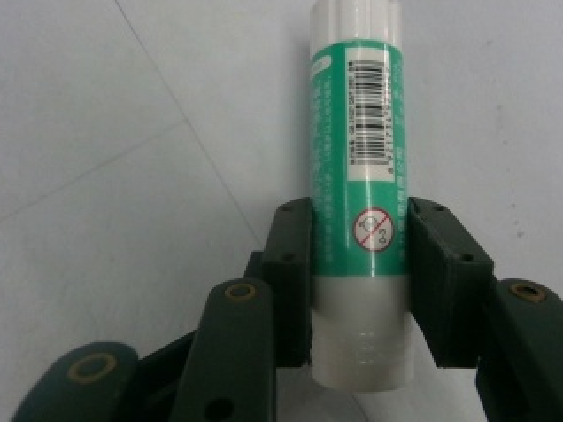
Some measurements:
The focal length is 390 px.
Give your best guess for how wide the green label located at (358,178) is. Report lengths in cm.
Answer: About 1.9 cm, judging by the image.
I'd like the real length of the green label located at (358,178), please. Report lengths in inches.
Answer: Estimated 1.9 in.
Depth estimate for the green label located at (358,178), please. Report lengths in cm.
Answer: Maybe 7.6 cm.
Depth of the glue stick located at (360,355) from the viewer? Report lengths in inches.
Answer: Close to 2.9 in.
